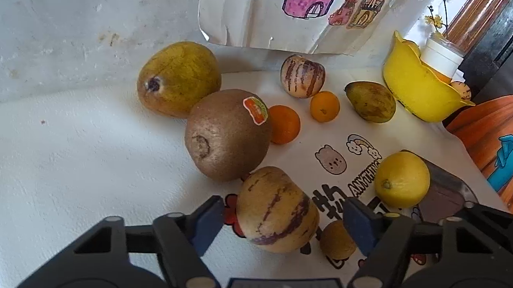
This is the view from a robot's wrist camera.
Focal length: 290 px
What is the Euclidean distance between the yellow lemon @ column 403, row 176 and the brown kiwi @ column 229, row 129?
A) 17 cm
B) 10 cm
A) 17 cm
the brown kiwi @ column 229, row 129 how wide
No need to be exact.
5 cm
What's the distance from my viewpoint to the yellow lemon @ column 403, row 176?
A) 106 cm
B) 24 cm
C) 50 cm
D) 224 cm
B) 24 cm
